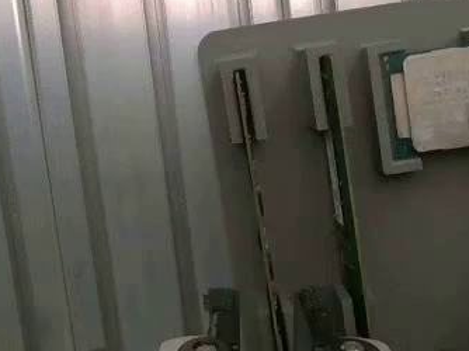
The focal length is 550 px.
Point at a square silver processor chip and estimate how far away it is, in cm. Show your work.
Location: (448, 83)
Edge pixels: (448, 48), (459, 147)
Apparent size = √((459 − 448)² + (147 − 48)²) = 100 px
Actual size ≈ 4.3 cm
Distance = focal length × actual size ÷ apparent size = 550 × 4.3 ÷ 100 = 23.6 cm
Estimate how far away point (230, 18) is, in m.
0.254
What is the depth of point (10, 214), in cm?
26.2
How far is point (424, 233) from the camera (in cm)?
25.4
